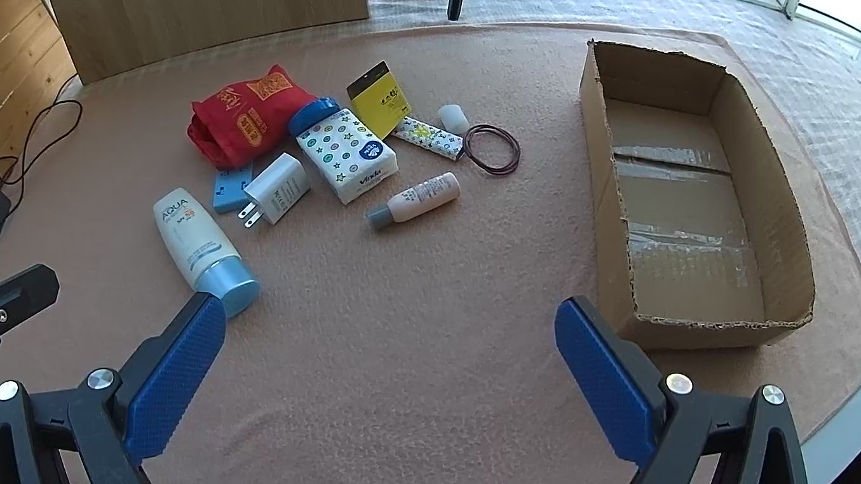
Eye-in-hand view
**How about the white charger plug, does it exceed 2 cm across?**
yes

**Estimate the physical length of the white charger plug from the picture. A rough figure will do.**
around 6 cm

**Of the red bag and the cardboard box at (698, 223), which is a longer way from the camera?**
the red bag

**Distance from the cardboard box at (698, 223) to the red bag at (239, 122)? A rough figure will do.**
around 41 cm

